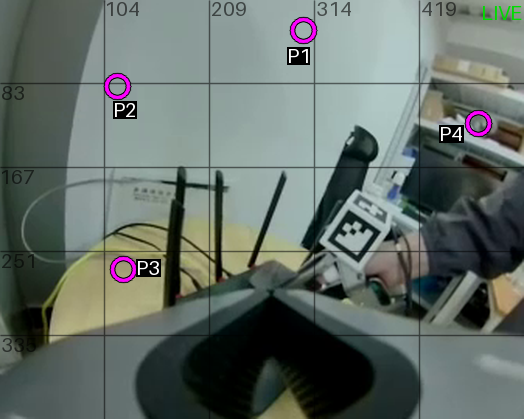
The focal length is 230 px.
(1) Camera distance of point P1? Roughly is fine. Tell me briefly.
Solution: Maybe 52 centimeters.
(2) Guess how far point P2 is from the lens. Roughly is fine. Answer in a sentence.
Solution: Point P2 sits about 37 centimeters away.
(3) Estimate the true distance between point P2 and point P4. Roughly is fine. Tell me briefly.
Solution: Around 239 centimeters.
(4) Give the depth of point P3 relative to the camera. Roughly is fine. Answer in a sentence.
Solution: Its depth is about 36 centimeters.
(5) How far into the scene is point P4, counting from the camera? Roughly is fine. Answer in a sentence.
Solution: It's 145 centimeters away.
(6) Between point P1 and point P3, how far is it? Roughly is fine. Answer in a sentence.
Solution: That's roughly 69 centimeters.
